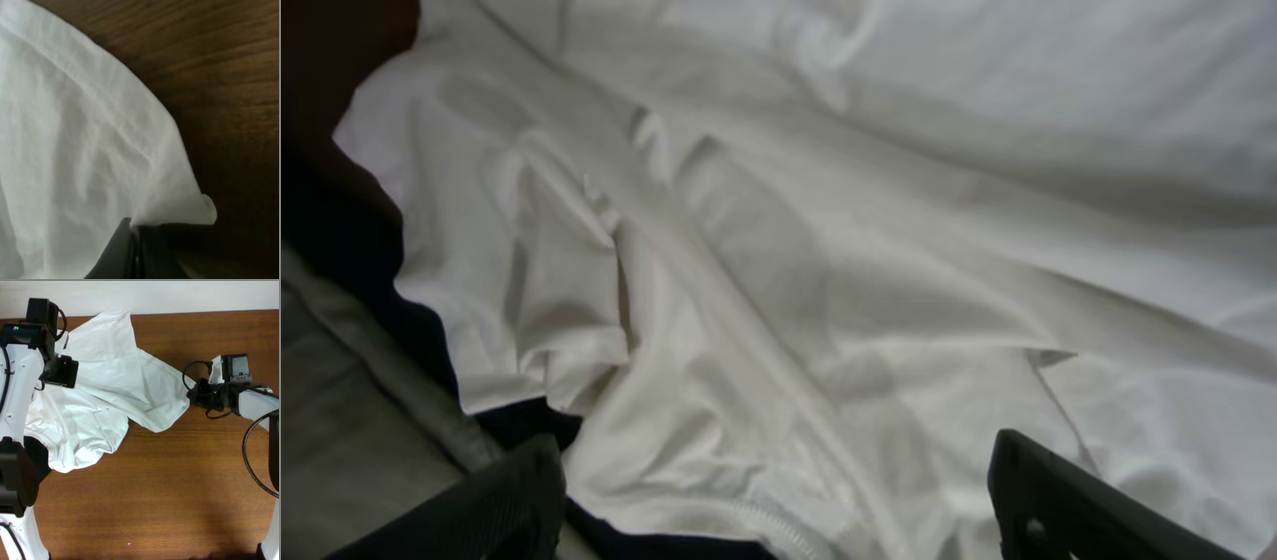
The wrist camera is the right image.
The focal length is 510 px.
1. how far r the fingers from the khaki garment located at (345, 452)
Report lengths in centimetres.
Approx. 27.4 cm.
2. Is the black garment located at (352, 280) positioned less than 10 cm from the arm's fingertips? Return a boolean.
False
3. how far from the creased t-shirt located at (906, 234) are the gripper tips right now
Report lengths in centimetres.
Approx. 14.6 cm.
